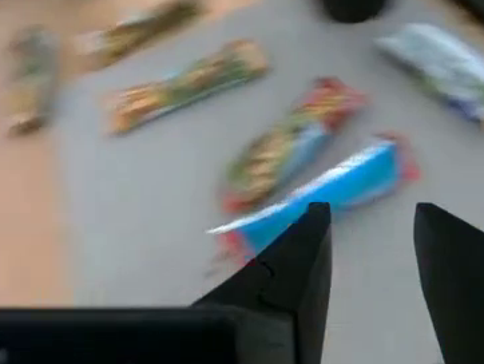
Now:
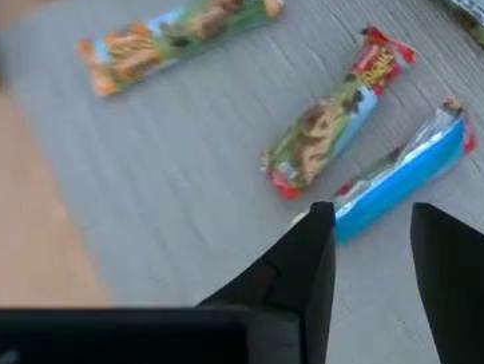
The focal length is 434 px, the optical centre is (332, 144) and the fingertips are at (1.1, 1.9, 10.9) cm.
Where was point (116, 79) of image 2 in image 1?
[128, 119]
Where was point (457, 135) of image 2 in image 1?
[389, 158]
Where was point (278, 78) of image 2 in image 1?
[250, 118]
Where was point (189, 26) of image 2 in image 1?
[185, 79]
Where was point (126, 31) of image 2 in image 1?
[143, 85]
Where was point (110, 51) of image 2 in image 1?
[126, 97]
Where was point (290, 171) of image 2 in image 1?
[239, 187]
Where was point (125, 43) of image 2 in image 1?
[138, 93]
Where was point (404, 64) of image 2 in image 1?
[353, 104]
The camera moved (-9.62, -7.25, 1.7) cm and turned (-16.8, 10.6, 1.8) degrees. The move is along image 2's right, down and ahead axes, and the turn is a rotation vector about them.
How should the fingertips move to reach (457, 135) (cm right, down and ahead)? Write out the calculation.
Same point in image 1: (389, 158)
Lens distortion: small
With the camera's turn undone = (389, 158) rotated by (16.8, -10.6, -1.8) degrees = (307, 28)
Parallax in x = 307 - 457 = -150 px
Pixels from centre = 307 - 332 = -25 px
Depth = (focal length · move right - pixels from centre · move ahead) / parallax = (434 · (-9.62) - (-25) · 1.7) / (-150) = (-4175.08 - (-42.5)) / (-150) = -4132.58 / (-150) = 27.6 cm
Right of the camera = (x - centre x) · depth / focal length = (457 - 332) · 27.6 / 434 = 7.9 cm
Down from the camera = (y - centre y) · depth / focal length = (135 - 144) · 27.6 / 434 = -0.6 cm
From the fingertips = (right, down, depth) - fingertips = (7.9, -0.6, 27.6) - (1.1, 1.9, 10.9) = (6.8, -2.5, 16.7) cm
If I closed now, would that point be between the fingertips? no
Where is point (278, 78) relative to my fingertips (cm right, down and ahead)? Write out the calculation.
Same point in image 1: (250, 118)
Lens distortion: small
With the camera's turn undone = (250, 118) rotated by (16.8, -10.6, -1.8) degrees = (151, -17)
Parallax in x = 151 - 278 = -127 px
Pixels from centre = 151 - 332 = -181 px
Depth = (focal length · move right - pixels from centre · move ahead) / parallax = (434 · (-9.62) - (-181) · 1.7) / (-127) = (-4175.08 - (-307.7)) / (-127) = -3867.38 / (-127) = 30.5 cm
Right of the camera = (x - centre x) · depth / focal length = (278 - 332) · 30.5 / 434 = -3.8 cm
Down from the camera = (y - centre y) · depth / focal length = (78 - 144) · 30.5 / 434 = -4.6 cm
From the fingertips = (right, down, depth) - fingertips = (-3.8, -4.6, 30.5) - (1.1, 1.9, 10.9) = (-4.9, -6.5, 19.6) cm
If I closed now, would that point be between the fingertips? no
